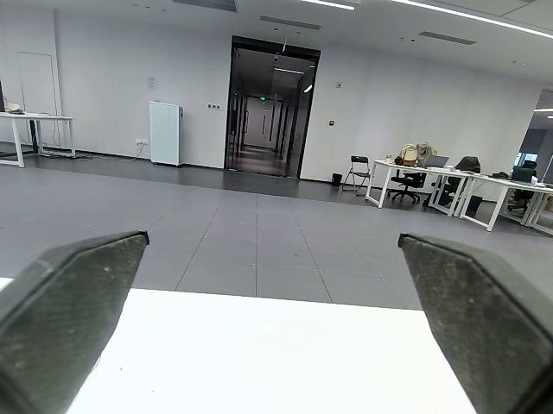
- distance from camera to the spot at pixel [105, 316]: 7.5 centimetres
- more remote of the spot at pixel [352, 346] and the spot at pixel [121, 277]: the spot at pixel [352, 346]
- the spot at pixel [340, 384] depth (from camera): 28.8 centimetres
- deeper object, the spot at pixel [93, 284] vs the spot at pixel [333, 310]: the spot at pixel [333, 310]
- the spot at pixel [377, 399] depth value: 27.5 centimetres
